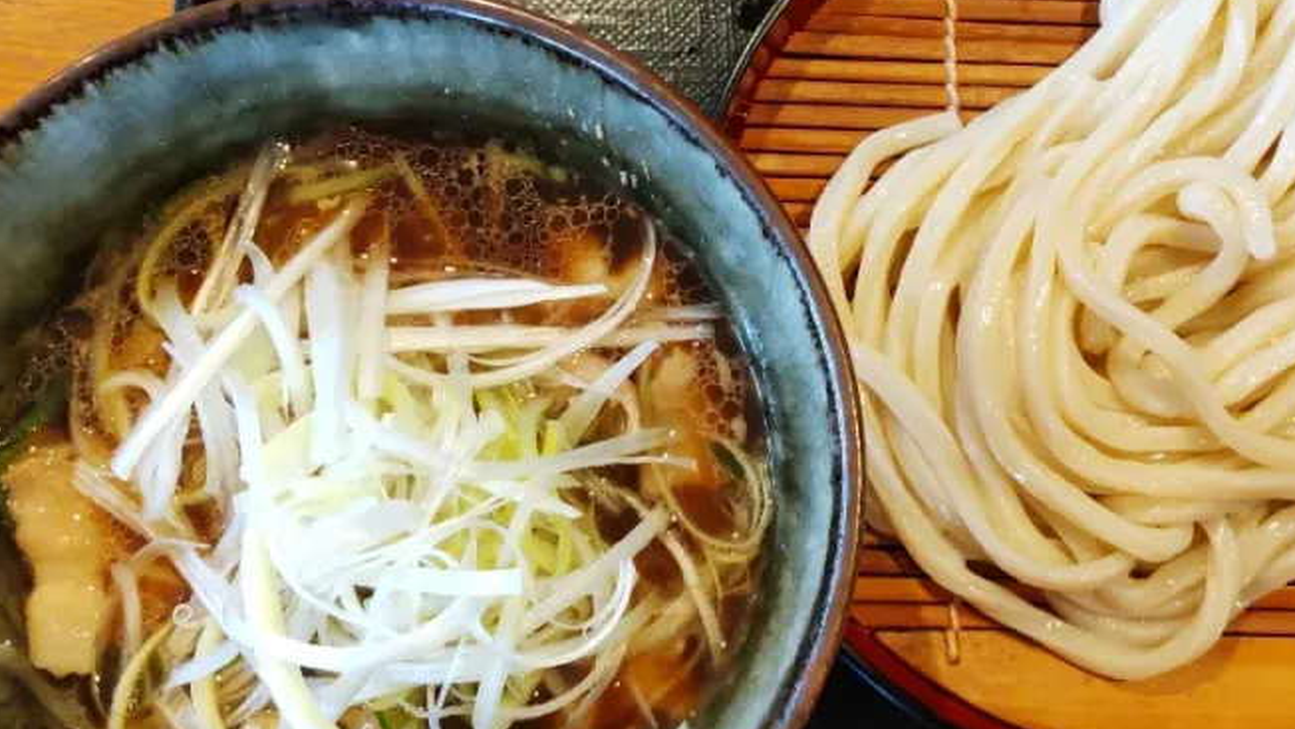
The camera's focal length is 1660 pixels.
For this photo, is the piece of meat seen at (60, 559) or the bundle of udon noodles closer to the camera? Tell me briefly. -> The piece of meat is nearer.
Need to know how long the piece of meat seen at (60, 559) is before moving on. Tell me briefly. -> Around 4 centimetres long.
